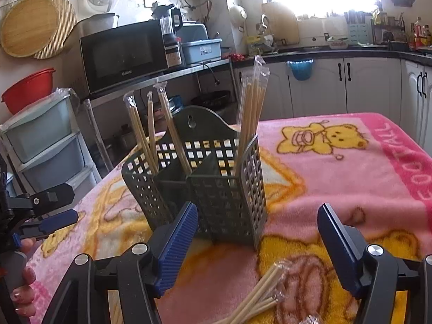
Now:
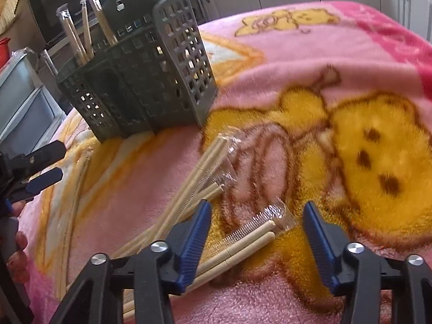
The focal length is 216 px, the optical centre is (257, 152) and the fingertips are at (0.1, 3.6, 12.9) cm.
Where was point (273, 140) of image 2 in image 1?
[313, 270]
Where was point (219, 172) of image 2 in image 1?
[273, 290]
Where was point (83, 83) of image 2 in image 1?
[151, 186]
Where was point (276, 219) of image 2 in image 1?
out of view
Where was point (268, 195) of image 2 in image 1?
[308, 309]
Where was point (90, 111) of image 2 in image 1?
[150, 208]
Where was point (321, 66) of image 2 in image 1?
[352, 206]
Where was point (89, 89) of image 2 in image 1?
[156, 193]
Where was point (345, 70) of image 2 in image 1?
[370, 211]
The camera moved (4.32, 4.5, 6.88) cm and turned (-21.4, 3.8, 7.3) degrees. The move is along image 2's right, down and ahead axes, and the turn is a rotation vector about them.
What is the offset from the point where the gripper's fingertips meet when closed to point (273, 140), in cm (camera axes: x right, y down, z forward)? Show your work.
Same point in image 1: (313, 270)
Lens distortion: too large to triangulate
Depth ≈ 16.6 cm
Right of the camera = (x − centre x) × depth / focal length = (273 − 257) × 16.6 / 216 = 1.2 cm
Down from the camera = (y − centre y) × depth / focal length = (140 − 152) × 16.6 / 216 = -0.9 cm
From the fingertips = (right, down, depth) − fingertips = (1.2, -0.9, 16.6) − (0.1, 3.6, 12.9) = (1.1, -4.5, 3.7) cm
Between the fingers? no
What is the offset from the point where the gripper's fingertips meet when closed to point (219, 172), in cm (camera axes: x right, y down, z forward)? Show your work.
Same point in image 1: (273, 290)
Lens distortion: too large to triangulate
Depth ≈ 15.0 cm
Right of the camera = (x − centre x) × depth / focal length = (219 − 257) × 15.0 / 216 = -2.6 cm
Down from the camera = (y − centre y) × depth / focal length = (172 − 152) × 15.0 / 216 = 1.4 cm
From the fingertips = (right, down, depth) − fingertips = (-2.6, 1.4, 15.0) − (0.1, 3.6, 12.9) = (-2.7, -2.2, 2.1) cm
Between the fingers? no
